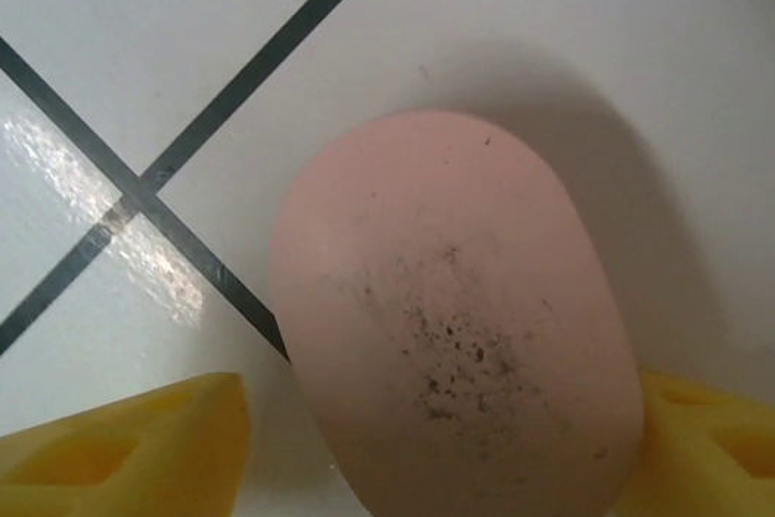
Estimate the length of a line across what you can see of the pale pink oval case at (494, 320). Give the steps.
Real span ≈ 4.2 cm
Endpoints: (306, 396), (605, 276)
Span in the image = sqrt((605 - 306)^2 + (396 - 276)^2) = 322 px
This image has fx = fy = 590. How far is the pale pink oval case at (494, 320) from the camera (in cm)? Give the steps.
Distance from the camera = focal length * real span / span in the image = 590 * 4.2 / 322 = 7.7 cm
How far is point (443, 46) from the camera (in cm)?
9.1
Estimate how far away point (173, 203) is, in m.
0.096
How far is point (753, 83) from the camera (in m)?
0.088
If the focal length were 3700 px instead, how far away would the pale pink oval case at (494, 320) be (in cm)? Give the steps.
Distance from the camera = focal length * real span / span in the image = 3700 * 4.2 / 322 = 48.3 cm
